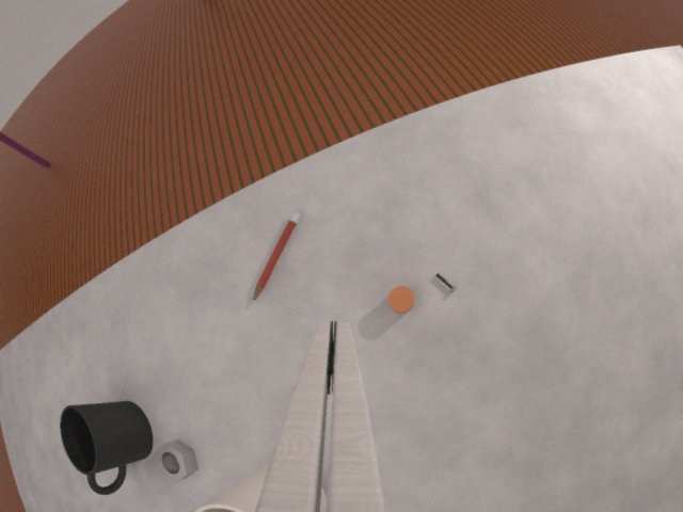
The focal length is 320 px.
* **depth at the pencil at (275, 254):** 28.9 cm
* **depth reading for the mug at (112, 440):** 22.0 cm
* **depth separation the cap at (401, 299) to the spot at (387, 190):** 4.7 cm
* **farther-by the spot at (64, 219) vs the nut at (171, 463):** 113.8 cm
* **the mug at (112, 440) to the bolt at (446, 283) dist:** 34.6 cm
